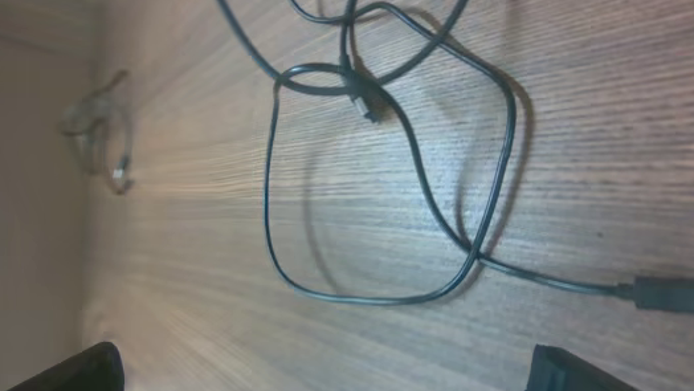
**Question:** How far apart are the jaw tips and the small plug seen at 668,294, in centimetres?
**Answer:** around 12.0 cm

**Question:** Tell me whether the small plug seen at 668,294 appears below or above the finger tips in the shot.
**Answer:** above

